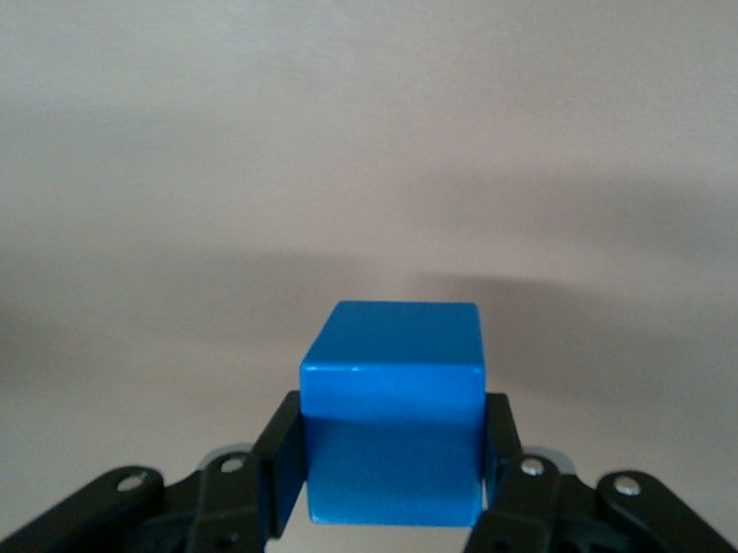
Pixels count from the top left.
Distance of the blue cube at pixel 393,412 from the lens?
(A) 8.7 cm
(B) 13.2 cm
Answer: (B) 13.2 cm
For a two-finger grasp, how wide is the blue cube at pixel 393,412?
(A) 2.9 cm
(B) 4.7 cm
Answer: (B) 4.7 cm
